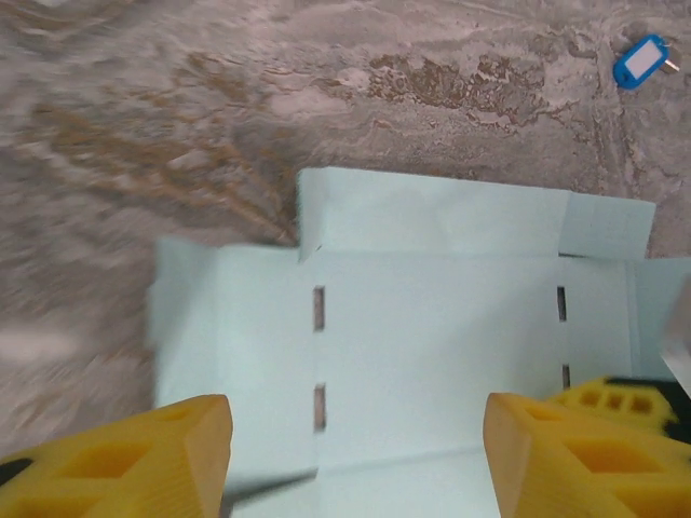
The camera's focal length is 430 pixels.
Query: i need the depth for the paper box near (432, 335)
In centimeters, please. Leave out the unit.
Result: 21.9
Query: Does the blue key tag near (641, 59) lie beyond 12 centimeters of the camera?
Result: Yes
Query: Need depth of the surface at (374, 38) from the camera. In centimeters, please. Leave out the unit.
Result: 22.6
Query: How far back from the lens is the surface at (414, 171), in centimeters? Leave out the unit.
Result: 22.5
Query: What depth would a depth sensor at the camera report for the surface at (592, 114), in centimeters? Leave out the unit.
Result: 27.3
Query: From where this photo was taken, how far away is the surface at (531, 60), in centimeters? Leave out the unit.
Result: 26.1
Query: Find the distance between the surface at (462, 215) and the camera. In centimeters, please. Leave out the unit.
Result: 23.2
